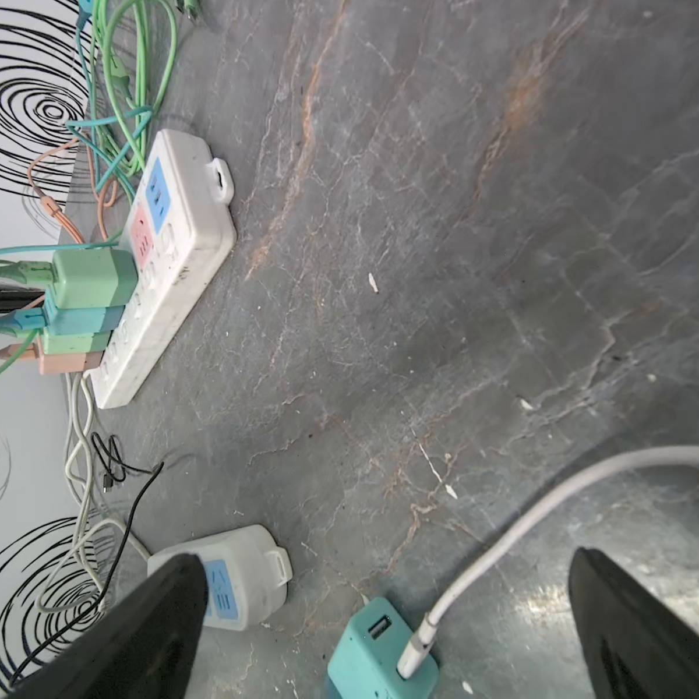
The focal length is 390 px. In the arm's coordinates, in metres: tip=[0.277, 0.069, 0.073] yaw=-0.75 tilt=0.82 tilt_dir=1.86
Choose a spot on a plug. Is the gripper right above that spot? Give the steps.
Plug: pixel (381, 663)
Spot straight below the gripper: (503, 482)
Error right in the picture ~ -0.042 m
Error up in the picture ~ -0.079 m
Picture right, in the arm's axes = (cos(yaw), sin(yaw)) = (cos(-0.75), sin(-0.75)) = (0.732, -0.682)
Picture up, in the arm's axes = (-sin(yaw), cos(yaw)) = (0.682, 0.732)
Move = error right * picture right + error up * picture up = -0.042 * (0.732, -0.682) + (-0.079) * (0.682, 0.732) = (-0.085, -0.029) m
Goal = tip + move = (0.277, 0.069) + (-0.085, -0.029) = (0.192, 0.040) m
Length of the move = sqrt((-0.085)**2 + (-0.029)**2) = 0.090 m
Lined up (within 0.02 m)? 0.090 >= 0.02, so no
